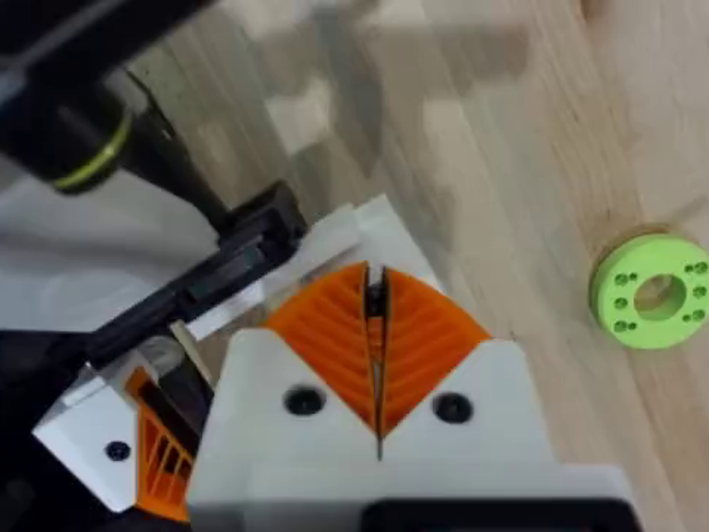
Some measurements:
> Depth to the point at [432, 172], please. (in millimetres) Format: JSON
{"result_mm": 381}
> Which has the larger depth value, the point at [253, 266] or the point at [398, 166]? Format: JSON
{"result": "point at [398, 166]"}
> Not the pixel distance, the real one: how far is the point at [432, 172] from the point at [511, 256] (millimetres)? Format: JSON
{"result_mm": 90}
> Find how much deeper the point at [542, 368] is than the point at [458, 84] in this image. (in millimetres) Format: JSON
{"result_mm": 80}
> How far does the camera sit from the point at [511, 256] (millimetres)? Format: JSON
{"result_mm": 403}
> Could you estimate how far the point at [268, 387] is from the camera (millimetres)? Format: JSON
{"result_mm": 124}
